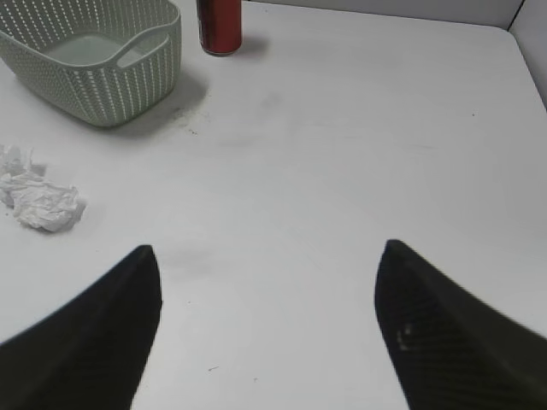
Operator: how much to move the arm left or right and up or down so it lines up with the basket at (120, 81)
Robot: 5.2 in to the left, then 0.1 in up
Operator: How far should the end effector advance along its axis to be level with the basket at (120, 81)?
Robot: 11.7 in
